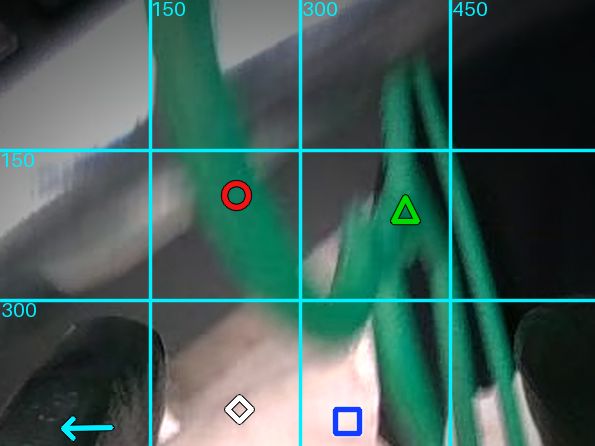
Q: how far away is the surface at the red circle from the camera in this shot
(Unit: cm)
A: 7.1 centimeters.
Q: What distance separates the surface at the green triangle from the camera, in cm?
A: 11.2 centimeters.
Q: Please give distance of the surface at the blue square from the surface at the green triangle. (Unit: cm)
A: 92.0 centimeters.
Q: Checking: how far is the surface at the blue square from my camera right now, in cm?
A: 98.8 centimeters.
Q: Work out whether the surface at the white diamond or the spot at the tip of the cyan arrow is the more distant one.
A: The surface at the white diamond.
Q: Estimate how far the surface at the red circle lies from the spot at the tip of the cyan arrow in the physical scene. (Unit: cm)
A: 2.7 centimeters.
